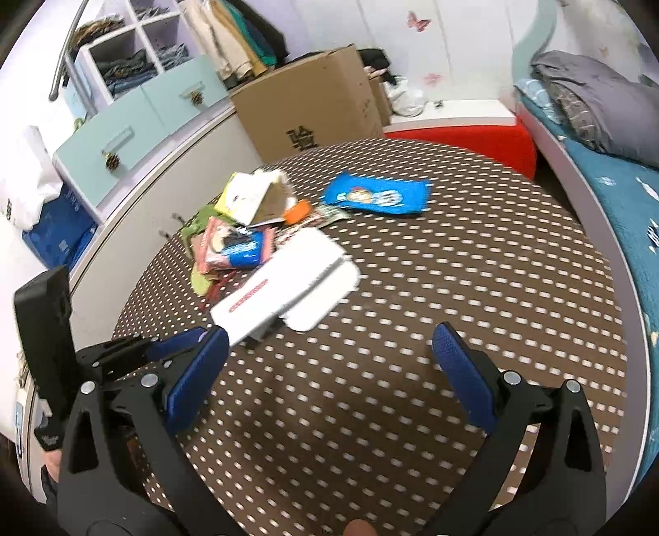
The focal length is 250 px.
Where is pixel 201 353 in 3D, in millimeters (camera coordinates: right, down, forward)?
(-48, 37, 80)

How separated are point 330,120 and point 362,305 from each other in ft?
2.60

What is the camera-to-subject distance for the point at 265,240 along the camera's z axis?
0.787 feet

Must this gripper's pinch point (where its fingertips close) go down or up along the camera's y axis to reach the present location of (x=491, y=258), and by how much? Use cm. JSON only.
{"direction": "up", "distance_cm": 3.3}

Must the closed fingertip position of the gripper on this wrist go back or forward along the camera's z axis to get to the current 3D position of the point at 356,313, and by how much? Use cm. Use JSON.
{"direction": "forward", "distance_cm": 4.1}

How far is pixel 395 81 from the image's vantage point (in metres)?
1.04

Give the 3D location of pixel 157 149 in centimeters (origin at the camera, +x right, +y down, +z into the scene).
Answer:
(-59.8, -36.2, 67.0)

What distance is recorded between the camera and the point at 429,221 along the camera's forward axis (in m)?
0.20

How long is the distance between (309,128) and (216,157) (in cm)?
35.3

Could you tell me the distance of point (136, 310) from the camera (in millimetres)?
275

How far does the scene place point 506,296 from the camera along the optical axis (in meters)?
0.14

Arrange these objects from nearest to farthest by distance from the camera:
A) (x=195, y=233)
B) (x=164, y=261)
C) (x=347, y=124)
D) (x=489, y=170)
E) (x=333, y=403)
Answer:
(x=333, y=403) < (x=489, y=170) < (x=195, y=233) < (x=164, y=261) < (x=347, y=124)

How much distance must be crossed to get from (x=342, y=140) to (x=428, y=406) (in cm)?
88.2

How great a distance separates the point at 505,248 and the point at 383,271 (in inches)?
3.82

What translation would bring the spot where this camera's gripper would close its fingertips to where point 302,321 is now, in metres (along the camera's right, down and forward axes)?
(-0.021, 0.010, 0.044)

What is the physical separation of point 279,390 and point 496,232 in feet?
0.65

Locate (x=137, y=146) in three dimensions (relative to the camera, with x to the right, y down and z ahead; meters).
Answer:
(-0.630, -0.348, 0.589)

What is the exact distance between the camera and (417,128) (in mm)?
1067

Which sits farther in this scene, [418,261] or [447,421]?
[418,261]

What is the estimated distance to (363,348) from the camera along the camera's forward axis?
15.2cm

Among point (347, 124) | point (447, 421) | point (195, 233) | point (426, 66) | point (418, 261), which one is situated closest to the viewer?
point (447, 421)

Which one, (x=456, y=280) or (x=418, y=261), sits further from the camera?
(x=418, y=261)

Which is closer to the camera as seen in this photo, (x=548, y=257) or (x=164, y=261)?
(x=548, y=257)

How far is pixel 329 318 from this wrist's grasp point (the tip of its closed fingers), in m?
0.05

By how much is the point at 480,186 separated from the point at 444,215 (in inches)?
2.25

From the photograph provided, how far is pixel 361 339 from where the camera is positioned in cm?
15.6

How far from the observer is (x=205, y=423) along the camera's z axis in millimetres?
145
